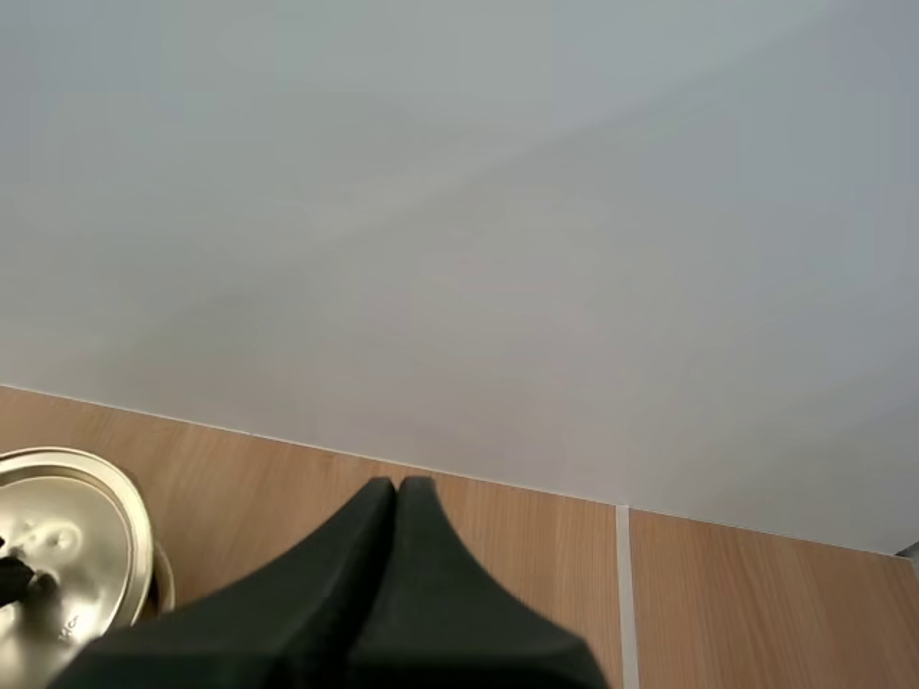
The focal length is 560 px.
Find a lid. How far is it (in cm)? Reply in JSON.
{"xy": [75, 523], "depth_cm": 35.9}
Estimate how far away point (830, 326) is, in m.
0.331
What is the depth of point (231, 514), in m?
0.471
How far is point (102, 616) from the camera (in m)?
0.331
